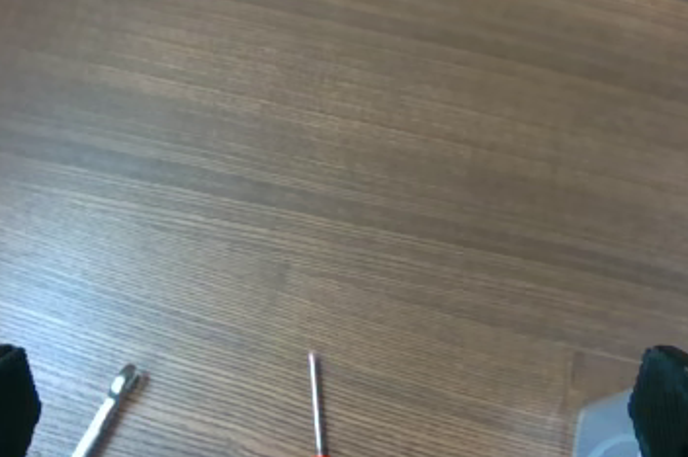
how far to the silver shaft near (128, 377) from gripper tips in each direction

left by 107 mm, down by 171 mm, forward by 166 mm

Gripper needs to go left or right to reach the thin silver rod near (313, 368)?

left

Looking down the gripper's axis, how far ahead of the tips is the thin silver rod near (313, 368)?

178 mm

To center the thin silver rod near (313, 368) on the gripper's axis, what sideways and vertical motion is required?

left by 14 mm, down by 175 mm

